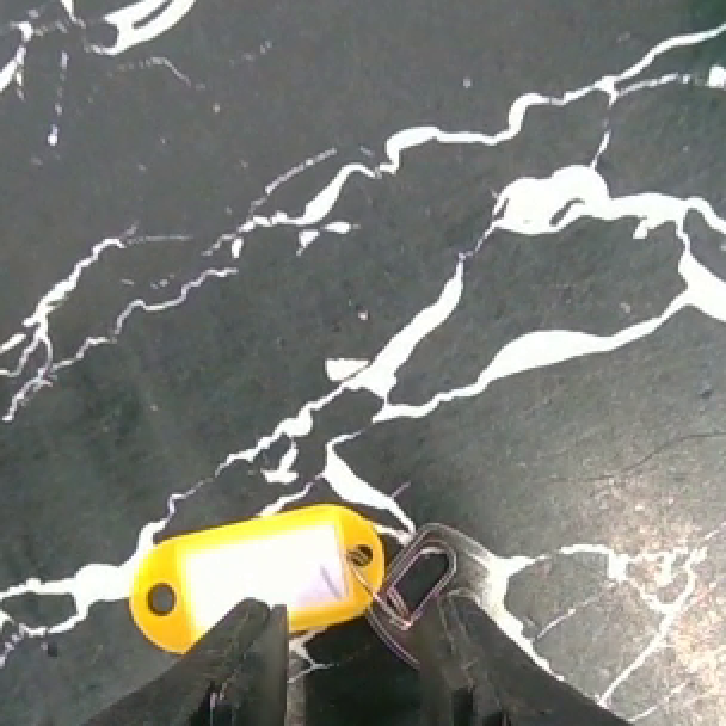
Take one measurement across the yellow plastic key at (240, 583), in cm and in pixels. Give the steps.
Physical size ≈ 4.8 cm
Edges: (133, 607), (382, 552)
Apparent size = √((382 − 133)² + (607 − 552)²) = 255 px
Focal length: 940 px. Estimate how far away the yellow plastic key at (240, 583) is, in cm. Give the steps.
Distance from the camera = focal length × physical size / apparent size = 940 × 4.8 / 255 = 17.7 cm
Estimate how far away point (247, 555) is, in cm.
17.3
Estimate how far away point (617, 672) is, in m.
0.167
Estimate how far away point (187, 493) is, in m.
0.179
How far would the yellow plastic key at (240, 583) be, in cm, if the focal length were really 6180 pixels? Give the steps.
Distance from the camera = focal length × physical size / apparent size = 6180 × 4.8 / 255 = 116.3 cm
